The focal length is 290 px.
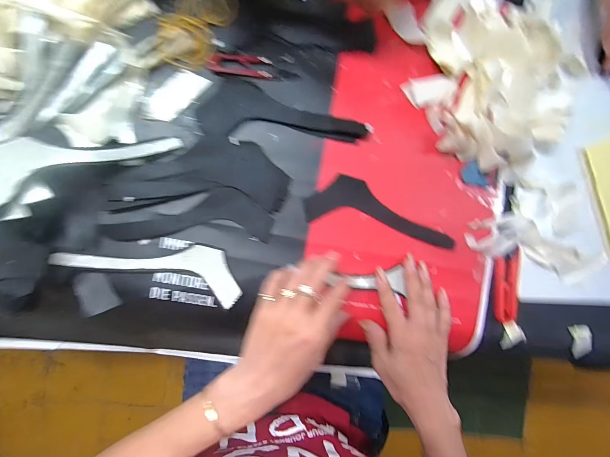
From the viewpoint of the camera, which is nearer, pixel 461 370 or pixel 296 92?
pixel 296 92

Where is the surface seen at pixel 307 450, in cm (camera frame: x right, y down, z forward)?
(0.2, 21.7, 28.1)

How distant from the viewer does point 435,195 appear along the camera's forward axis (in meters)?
0.359

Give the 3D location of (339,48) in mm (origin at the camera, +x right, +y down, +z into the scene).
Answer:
(41, -215, 348)

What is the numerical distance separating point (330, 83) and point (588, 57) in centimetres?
33.3

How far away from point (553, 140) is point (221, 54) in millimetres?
410

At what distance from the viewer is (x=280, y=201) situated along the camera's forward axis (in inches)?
13.20

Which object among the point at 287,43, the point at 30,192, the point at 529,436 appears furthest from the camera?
the point at 529,436

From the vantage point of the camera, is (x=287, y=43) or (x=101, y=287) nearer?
(x=101, y=287)

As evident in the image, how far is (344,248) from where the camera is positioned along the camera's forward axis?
1.121ft

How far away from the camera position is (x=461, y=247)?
356 millimetres

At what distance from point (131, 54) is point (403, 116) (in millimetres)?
307

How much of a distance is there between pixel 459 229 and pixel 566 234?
0.485ft

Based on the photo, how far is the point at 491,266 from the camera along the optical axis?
35.8 centimetres

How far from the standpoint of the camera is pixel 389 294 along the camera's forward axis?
329 mm

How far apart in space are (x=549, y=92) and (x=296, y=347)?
1.391ft

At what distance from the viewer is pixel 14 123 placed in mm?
270

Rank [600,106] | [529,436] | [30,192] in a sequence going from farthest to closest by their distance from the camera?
[529,436], [600,106], [30,192]

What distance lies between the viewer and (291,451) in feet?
0.909

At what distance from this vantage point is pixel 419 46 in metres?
0.361

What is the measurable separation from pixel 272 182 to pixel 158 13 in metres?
0.230

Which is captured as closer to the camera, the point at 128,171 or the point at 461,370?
the point at 128,171

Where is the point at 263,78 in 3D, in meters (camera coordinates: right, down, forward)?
(-0.048, -0.173, 0.334)
